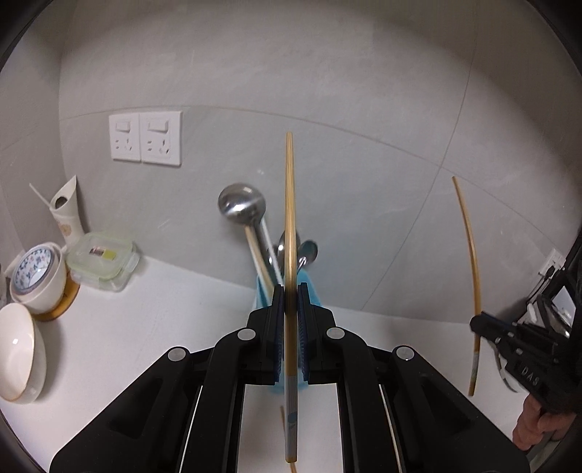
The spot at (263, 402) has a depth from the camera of twenty-eight centimetres.
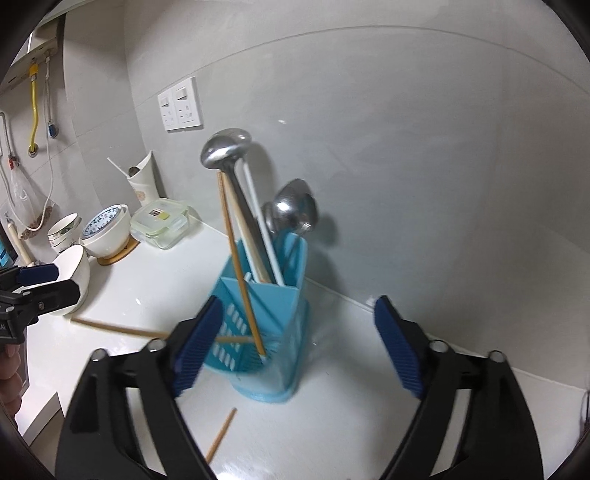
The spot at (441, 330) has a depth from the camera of twenty-four centimetres.
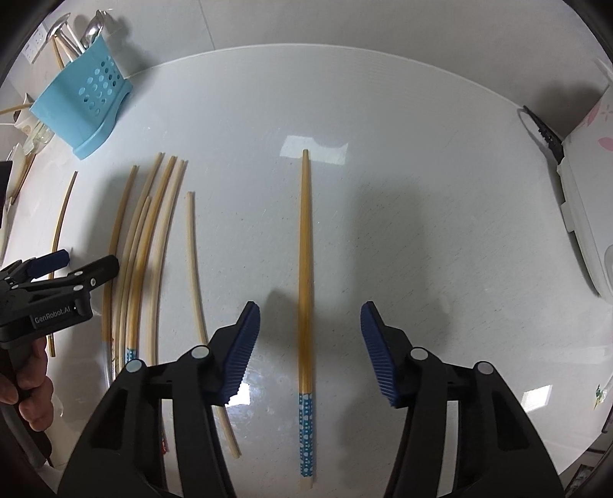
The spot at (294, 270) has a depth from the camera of fourteen centimetres.
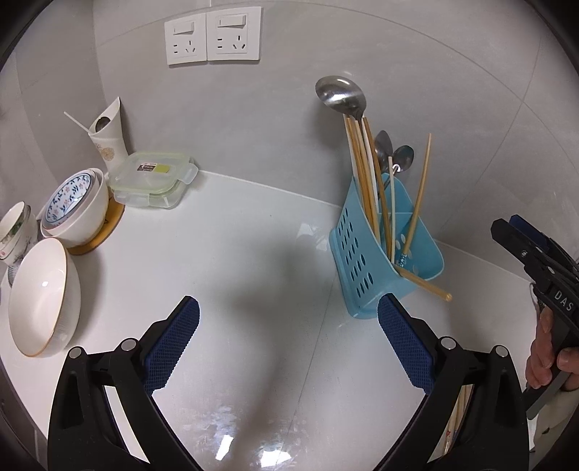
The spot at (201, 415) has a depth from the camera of twenty centimetres.
